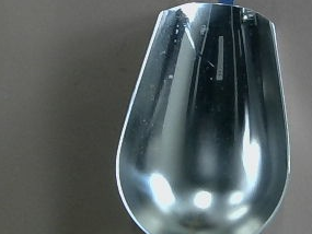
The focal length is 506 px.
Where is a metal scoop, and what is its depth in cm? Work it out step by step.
Pixel: (203, 142)
Edges: (117, 170), (288, 170)
Size in the image = 288 - 117 = 171 px
Physical size ~ 9.7 cm
Depth = focal length * physical size / size in the image = 506 * 9.7 / 171 = 28.7 cm
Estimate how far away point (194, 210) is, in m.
0.297
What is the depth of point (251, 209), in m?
0.289
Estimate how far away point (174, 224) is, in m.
0.288
